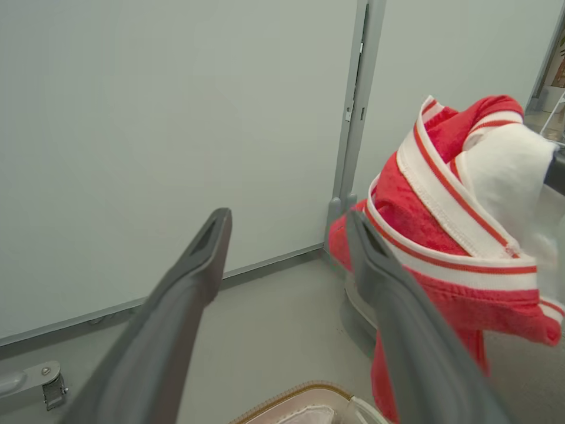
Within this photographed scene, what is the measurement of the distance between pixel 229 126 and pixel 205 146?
2.72 inches

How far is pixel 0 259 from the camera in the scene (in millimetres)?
501

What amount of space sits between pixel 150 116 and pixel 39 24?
200 mm

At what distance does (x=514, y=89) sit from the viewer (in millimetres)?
1089

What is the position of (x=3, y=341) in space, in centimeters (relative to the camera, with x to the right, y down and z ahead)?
(-58.2, 27.3, 56.7)

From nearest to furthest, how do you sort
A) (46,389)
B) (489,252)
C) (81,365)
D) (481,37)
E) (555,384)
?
(489,252), (555,384), (46,389), (81,365), (481,37)

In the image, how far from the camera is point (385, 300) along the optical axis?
7.6 cm

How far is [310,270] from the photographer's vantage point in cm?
92.5

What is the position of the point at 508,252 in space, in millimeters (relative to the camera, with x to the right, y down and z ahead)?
(111, 20, 138)

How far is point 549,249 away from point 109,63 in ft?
1.942

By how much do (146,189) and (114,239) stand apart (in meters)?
0.129

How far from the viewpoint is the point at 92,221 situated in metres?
0.554

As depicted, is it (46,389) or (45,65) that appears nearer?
(45,65)

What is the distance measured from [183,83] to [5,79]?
0.878 ft

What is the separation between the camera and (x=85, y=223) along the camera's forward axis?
0.548 metres

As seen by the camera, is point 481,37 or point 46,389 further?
point 481,37

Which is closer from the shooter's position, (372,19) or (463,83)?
(372,19)

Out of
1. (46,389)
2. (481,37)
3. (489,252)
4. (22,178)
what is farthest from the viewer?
(481,37)

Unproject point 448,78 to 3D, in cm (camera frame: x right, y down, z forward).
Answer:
(52.6, -42.2, 88.0)

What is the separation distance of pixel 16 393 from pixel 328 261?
79.5 centimetres

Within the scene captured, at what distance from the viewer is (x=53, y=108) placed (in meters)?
0.443

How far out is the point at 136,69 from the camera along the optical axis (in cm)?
47.6

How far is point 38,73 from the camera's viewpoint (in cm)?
41.3
